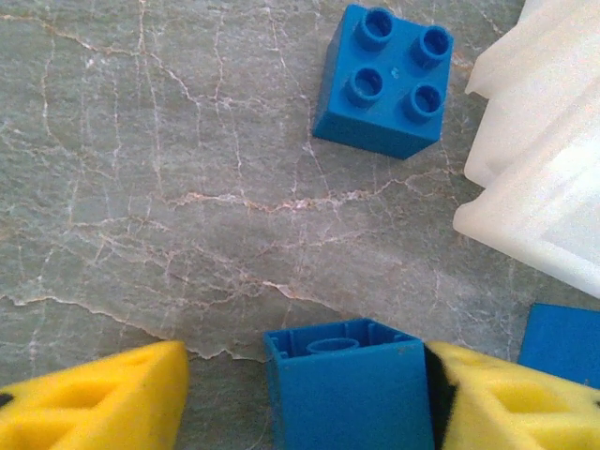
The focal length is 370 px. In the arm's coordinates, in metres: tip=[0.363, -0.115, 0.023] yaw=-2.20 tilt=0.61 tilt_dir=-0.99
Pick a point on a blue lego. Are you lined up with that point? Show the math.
Blue lego: pixel (349, 384)
Spot straight below the gripper: (300, 362)
Offset right in the picture ≈ 0.005 m
Offset up in the picture ≈ 0.000 m
Picture right, in the arm's axes = (cos(yaw), sin(yaw)) = (cos(-2.20), sin(-2.20)) = (-0.589, -0.808)
Picture up, in the arm's axes = (-sin(yaw), cos(yaw)) = (0.808, -0.589)
Move = offset right * picture right + offset up * picture up = 0.005 * (-0.589, -0.808) + 0.000 * (0.808, -0.589) = (-0.003, -0.004) m
Target = tip + move = (0.363, -0.115) + (-0.003, -0.004) = (0.360, -0.119) m
Distance to move = sqrt((-0.003)^2 + (-0.004)^2) = 0.005 m
Lined up (within 0.02 m)? 0.005 < 0.02, so yes
